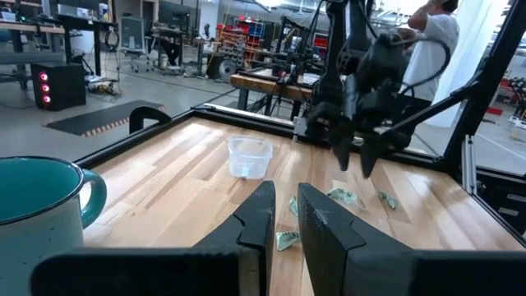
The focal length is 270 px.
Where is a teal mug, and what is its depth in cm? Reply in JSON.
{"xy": [44, 220], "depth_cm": 21.0}
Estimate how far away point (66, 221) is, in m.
0.231
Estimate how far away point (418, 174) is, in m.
0.662
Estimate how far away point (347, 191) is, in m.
0.519
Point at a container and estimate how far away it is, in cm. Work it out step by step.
Location: (249, 168)
Opposite edges: (229, 157), (271, 157)
Size in the image = 271 − 229 = 42 px
Real size ≈ 7.8 cm
Distance from the camera = focal length × real size / size in the image = 270 × 7.8 / 42 = 50.1 cm
